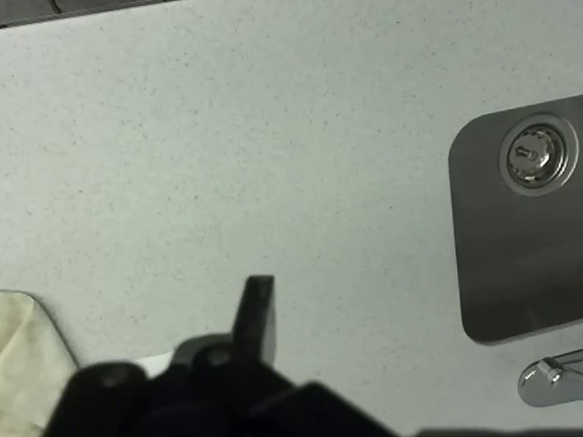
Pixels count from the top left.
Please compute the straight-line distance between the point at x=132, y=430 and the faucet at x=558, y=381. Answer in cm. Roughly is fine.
About 70 cm.
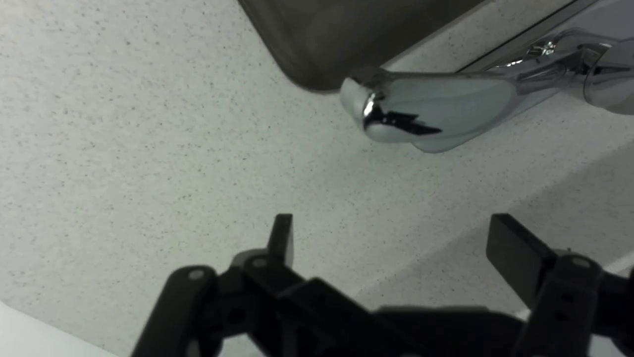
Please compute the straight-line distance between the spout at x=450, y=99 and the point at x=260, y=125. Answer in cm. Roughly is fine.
About 16 cm.
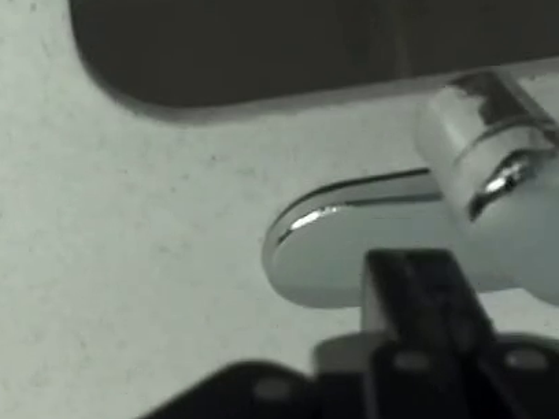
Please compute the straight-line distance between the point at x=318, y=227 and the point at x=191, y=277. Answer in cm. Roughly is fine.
About 5 cm.
